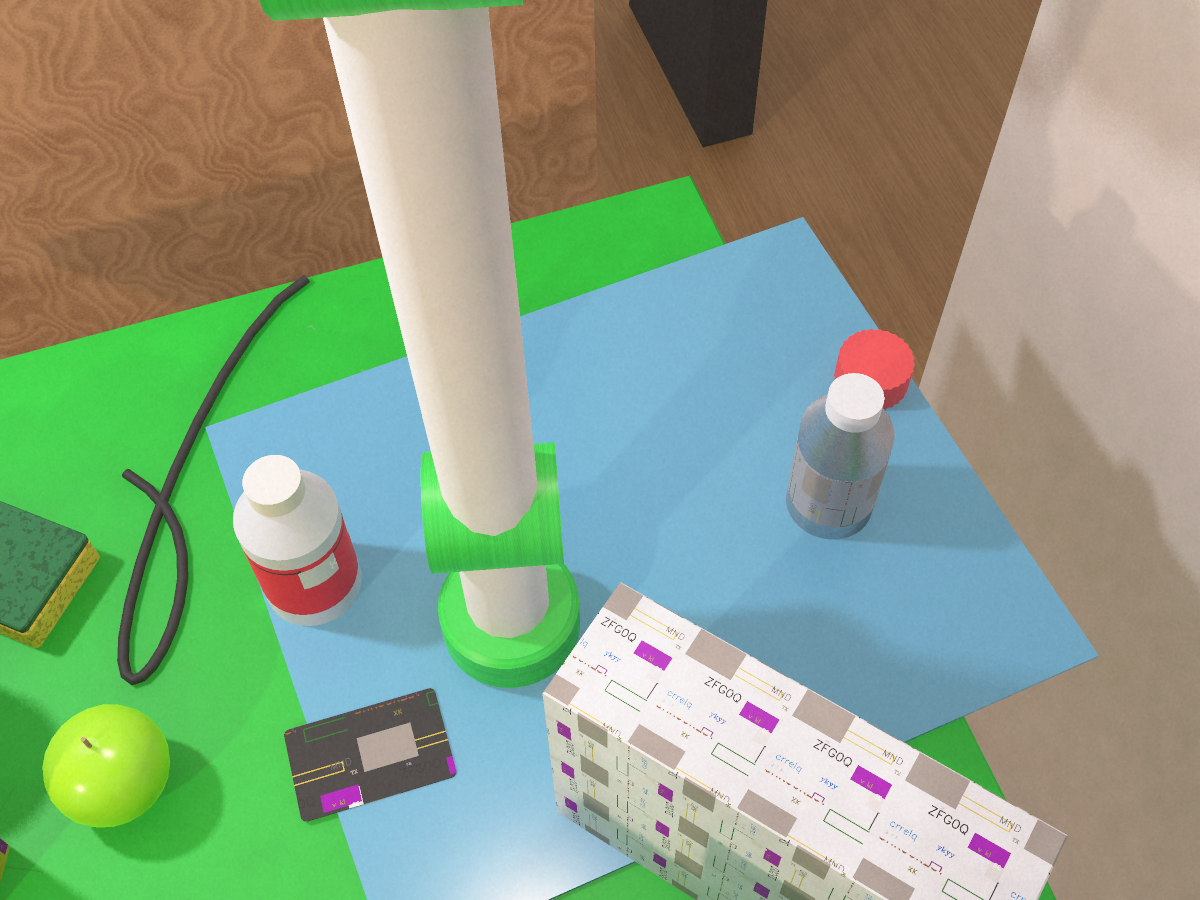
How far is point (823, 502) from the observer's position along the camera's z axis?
809 millimetres

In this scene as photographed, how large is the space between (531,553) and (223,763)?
235 millimetres

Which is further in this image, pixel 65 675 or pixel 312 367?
pixel 312 367

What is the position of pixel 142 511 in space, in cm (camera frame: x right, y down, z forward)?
(-27.9, 3.8, 86.1)

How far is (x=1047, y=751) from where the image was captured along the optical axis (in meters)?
1.35

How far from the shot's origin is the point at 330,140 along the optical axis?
3.924ft

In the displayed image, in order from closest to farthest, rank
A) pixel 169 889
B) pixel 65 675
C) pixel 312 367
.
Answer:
1. pixel 169 889
2. pixel 65 675
3. pixel 312 367

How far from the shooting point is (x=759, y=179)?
2238 mm

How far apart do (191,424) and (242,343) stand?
0.07m

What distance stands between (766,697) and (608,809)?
0.13 m

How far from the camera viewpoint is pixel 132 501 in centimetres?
86.5

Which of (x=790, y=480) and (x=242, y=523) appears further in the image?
(x=790, y=480)

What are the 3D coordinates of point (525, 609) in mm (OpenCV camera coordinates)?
(-40, 85, 749)

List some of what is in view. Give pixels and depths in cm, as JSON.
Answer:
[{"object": "bottle", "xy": [296, 542], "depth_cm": 74.4}, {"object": "card", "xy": [369, 754], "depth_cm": 77.4}]

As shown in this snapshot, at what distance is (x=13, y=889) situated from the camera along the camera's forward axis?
742 mm

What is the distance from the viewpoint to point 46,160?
1.11 meters

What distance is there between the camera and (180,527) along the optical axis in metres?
0.85

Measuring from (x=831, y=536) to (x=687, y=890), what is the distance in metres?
0.23
